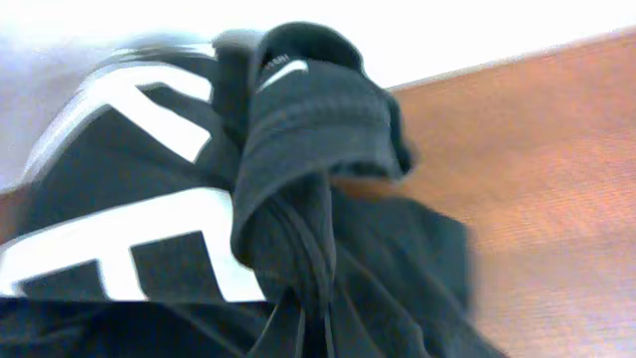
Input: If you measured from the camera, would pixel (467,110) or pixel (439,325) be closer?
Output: Looking at pixel (467,110) and pixel (439,325), the camera sits closer to pixel (439,325).
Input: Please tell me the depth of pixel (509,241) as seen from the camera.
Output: Seen from the camera, pixel (509,241) lies at a depth of 234 millimeters.
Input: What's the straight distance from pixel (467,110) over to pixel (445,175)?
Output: As the crow flies, pixel (467,110) to pixel (445,175) is 56 millimeters.
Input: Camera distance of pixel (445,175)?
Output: The picture puts pixel (445,175) at a depth of 253 millimeters.
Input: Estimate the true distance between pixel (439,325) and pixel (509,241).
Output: The direct distance between pixel (439,325) and pixel (509,241) works out to 80 millimeters.
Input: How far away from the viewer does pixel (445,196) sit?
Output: The estimated depth of pixel (445,196) from the camera is 250 millimeters.
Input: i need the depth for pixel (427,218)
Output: Measured from the camera, pixel (427,218) is 248 millimeters away.
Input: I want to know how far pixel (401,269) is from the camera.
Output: From the viewpoint of this photo, pixel (401,269) is 235 millimeters away.
